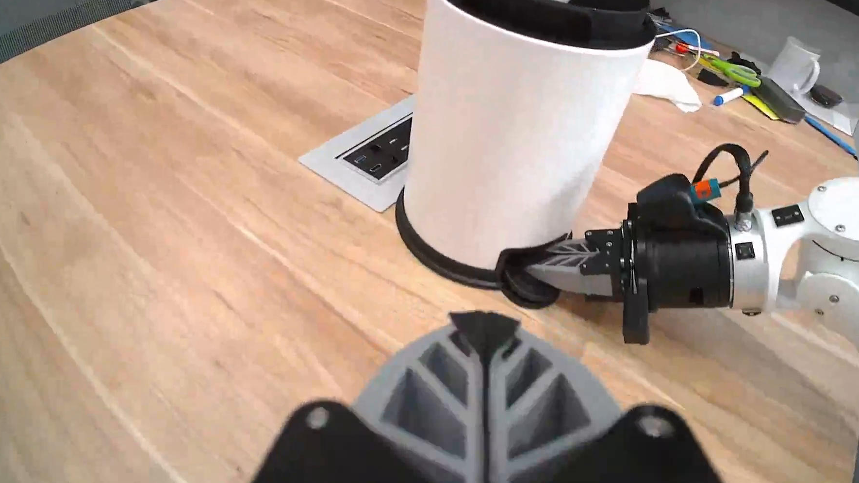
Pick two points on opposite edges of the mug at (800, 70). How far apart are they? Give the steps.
True span ~ 9.7 cm
Opposite edges: (777, 56), (817, 80)
Span in the image = sqrt((817 - 777)**2 + (80 - 56)**2) = 47 px
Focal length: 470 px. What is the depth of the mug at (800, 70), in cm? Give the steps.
Depth = focal length * true span / span in the image = 470 * 9.7 / 47 = 97.0 cm
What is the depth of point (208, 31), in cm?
67.1
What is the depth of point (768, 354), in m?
0.43
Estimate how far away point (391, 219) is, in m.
0.47
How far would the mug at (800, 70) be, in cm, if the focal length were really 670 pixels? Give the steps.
Depth = focal length * true span / span in the image = 670 * 9.7 / 47 = 138.3 cm
